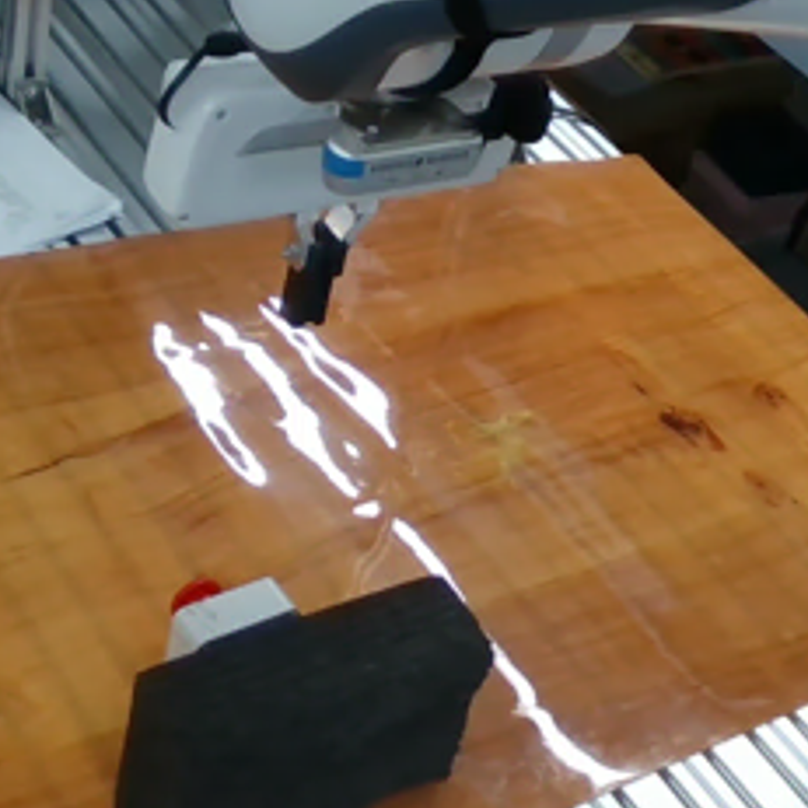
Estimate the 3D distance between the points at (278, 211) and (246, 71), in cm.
7.7
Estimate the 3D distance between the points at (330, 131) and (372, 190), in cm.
5.0
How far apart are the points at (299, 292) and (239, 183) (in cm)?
10.5
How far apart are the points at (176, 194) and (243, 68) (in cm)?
6.6
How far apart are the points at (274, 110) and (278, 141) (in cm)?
2.2
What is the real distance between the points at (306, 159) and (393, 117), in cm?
4.7
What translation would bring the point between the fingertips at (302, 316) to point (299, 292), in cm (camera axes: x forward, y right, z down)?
-2.5, 0.0, -1.0
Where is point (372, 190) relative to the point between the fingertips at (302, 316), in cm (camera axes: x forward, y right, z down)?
-6.8, 4.1, -5.6
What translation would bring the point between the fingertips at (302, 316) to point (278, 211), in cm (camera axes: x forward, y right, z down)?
-9.3, -0.5, -4.1
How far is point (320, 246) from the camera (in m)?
0.835
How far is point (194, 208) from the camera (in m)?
0.755
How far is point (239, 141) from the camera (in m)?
0.741
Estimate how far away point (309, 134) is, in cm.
76.5
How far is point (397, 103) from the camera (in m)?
0.769
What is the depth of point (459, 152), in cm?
82.7
